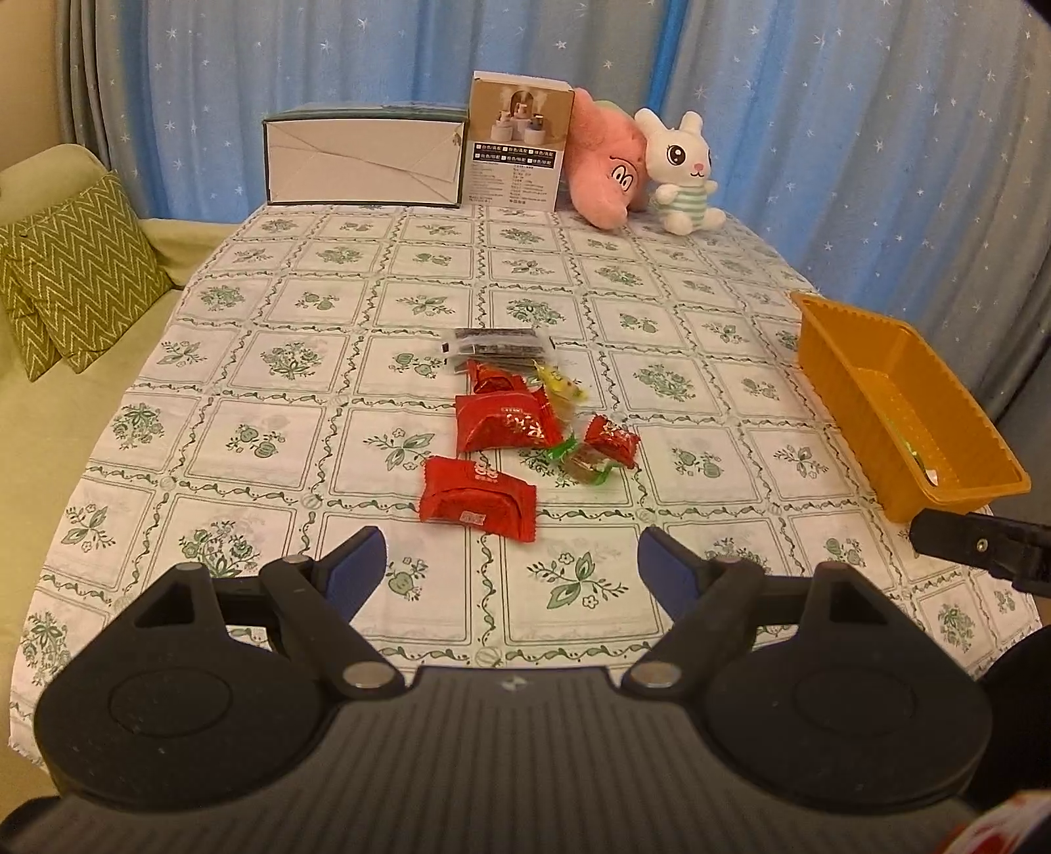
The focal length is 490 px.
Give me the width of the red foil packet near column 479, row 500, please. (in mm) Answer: 33 mm.
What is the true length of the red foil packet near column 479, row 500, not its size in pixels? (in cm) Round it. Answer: 6 cm.
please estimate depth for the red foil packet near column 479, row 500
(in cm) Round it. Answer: 26 cm.
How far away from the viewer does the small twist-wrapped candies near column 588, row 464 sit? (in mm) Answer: 303 mm.
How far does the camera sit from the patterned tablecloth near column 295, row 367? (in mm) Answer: 351 mm.
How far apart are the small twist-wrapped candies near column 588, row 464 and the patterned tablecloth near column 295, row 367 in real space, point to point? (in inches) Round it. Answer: 9 in.
